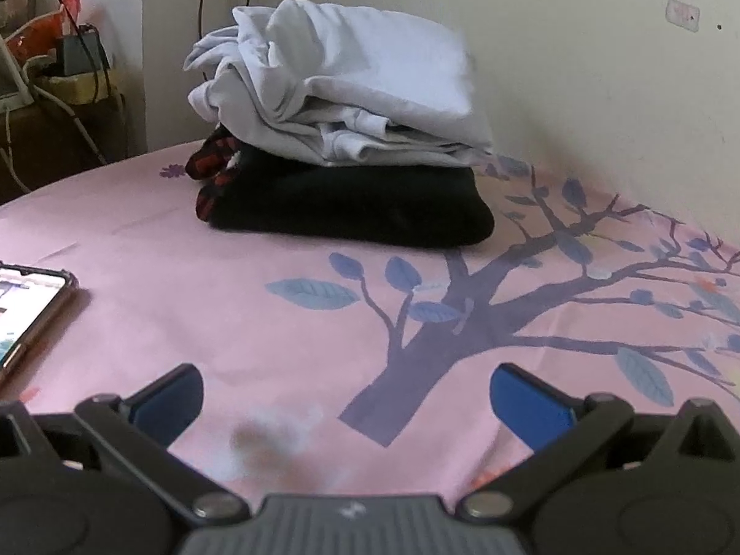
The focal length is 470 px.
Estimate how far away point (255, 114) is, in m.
0.30
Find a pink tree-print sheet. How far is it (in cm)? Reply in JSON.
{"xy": [279, 293], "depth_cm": 24.8}
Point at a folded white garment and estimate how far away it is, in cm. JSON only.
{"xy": [341, 85], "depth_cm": 29.2}
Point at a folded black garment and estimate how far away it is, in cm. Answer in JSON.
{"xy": [360, 204], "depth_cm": 29.3}
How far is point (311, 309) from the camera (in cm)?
24.0
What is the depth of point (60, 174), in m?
0.52
